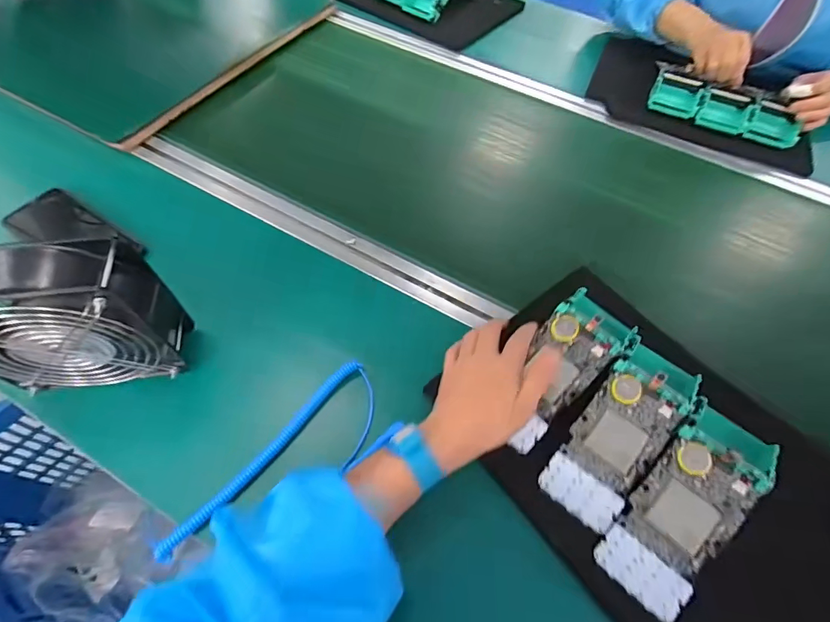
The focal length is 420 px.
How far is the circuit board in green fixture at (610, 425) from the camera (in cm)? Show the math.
Endpoints: (671, 363), (568, 511)
Actual span ≈ 16.4 cm
Apparent span = √((671 - 568)² + (511 - 363)²) = 180 px
Distance from the camera = focal length · actual span / apparent span = 420 · 16.4 / 180 = 38.3 cm
